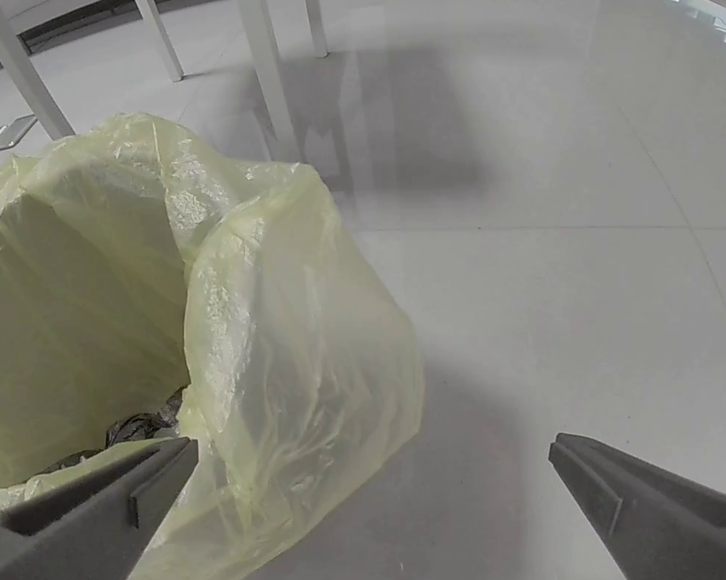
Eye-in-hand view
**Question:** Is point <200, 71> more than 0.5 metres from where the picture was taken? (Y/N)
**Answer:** Y.

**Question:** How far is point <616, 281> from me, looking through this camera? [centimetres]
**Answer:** Approximately 37.6 centimetres.

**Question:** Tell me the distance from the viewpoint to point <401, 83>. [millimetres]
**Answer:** Approximately 614 millimetres.

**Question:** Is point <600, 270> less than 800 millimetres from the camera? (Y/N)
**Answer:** Y.

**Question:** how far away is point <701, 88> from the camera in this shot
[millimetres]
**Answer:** Approximately 562 millimetres.

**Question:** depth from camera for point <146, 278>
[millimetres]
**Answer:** Approximately 247 millimetres.

